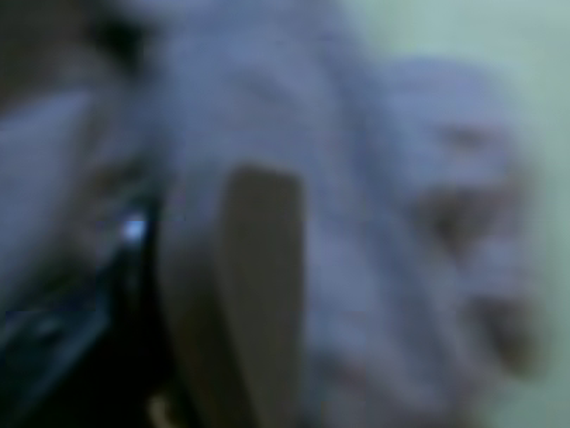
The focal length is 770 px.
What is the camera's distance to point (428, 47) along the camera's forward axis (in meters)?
0.25

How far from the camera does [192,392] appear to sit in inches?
3.53

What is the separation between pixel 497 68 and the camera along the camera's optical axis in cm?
24.0

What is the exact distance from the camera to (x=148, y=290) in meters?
0.09

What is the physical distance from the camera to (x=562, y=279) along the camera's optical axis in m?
0.21

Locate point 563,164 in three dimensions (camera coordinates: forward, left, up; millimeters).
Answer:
(223, -84, 15)

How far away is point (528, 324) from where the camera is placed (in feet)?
0.68

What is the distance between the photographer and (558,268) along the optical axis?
211 millimetres

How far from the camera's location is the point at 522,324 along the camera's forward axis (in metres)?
0.21

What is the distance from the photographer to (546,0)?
24.7 cm
